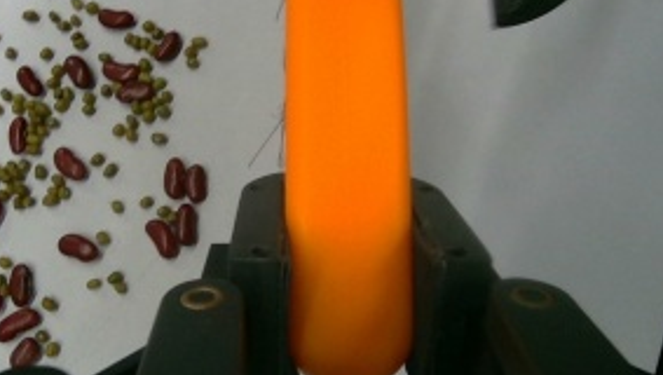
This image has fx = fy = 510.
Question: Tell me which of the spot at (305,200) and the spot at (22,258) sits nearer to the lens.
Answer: spot at (305,200)

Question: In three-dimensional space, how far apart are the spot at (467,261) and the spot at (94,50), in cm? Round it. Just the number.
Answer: 18

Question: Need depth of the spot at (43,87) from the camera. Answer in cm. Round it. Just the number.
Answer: 20

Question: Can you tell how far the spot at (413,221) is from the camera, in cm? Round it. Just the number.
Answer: 8

